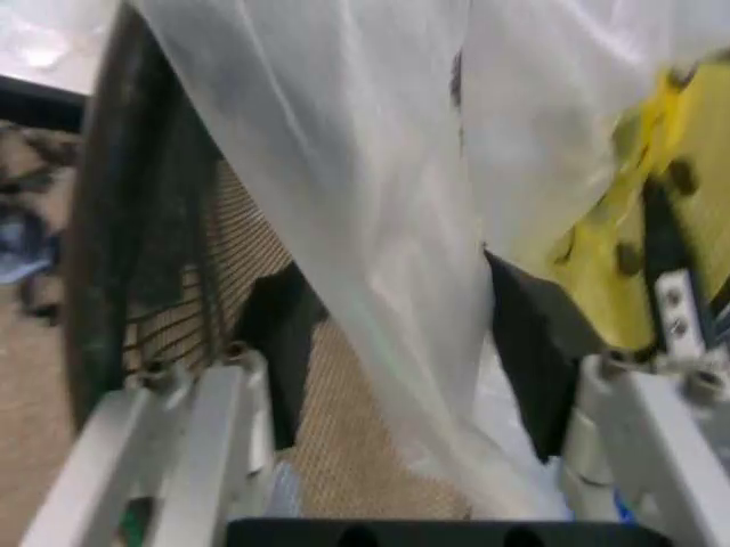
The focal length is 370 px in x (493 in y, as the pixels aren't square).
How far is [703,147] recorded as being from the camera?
15.2 cm

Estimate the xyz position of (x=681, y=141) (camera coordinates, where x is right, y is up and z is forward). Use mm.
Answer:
(134, 42, 156)

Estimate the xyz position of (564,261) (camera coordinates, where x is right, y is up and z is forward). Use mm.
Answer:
(102, 5, 190)

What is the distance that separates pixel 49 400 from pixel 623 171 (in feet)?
1.60

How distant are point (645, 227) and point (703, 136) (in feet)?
0.12

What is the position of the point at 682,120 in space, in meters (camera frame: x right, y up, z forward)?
(0.130, 0.047, 0.151)

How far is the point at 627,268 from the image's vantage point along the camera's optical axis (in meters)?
0.18

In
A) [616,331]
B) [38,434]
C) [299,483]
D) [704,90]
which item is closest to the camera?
[704,90]

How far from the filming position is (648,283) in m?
0.18

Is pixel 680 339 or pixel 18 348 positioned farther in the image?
pixel 18 348

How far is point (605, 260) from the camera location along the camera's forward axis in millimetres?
183

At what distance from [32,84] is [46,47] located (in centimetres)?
17.1

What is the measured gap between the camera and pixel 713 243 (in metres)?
0.16

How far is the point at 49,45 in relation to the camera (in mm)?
253

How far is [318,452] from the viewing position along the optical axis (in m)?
0.50

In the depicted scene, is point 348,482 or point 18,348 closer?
point 18,348

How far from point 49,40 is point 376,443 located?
0.49 m

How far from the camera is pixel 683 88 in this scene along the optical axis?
0.14 meters

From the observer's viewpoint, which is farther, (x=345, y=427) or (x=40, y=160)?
(x=345, y=427)

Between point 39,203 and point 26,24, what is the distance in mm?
208

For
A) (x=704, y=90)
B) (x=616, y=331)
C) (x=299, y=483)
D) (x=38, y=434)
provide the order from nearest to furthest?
(x=704, y=90) < (x=616, y=331) < (x=38, y=434) < (x=299, y=483)

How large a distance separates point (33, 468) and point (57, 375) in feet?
0.21

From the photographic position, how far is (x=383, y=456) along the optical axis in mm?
556
